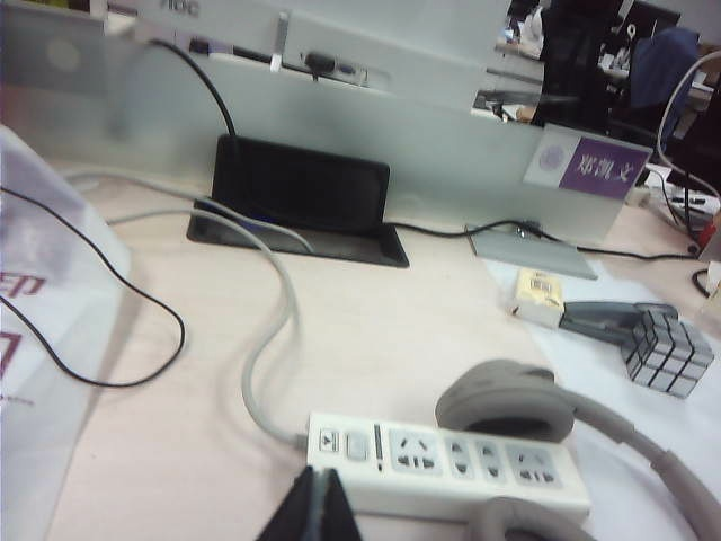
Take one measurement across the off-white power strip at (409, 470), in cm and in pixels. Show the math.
Actual size ≈ 19.0 cm
Edges: (308, 458), (586, 492)
Size in the image = √((586 − 308)² + (492 − 458)²) = 280 px
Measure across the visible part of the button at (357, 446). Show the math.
Actual size ≈ 1.9 cm
Edges: (357, 432), (357, 460)
Size in the image = 460 − 432 = 28 px
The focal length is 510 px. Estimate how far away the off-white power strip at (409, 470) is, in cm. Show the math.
Distance = focal length × actual size / size in the image = 510 × 19.0 / 280 = 34.6 cm
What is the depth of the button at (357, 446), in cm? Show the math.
Distance = focal length × actual size / size in the image = 510 × 1.9 / 28 = 34.6 cm
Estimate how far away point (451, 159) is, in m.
0.71
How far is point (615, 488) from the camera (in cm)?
40.6
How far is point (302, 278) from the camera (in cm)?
55.0
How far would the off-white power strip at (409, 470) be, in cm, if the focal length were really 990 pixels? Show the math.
Distance = focal length × actual size / size in the image = 990 × 19.0 / 280 = 67.2 cm
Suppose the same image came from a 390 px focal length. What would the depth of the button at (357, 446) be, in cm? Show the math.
Distance = focal length × actual size / size in the image = 390 × 1.9 / 28 = 26.5 cm
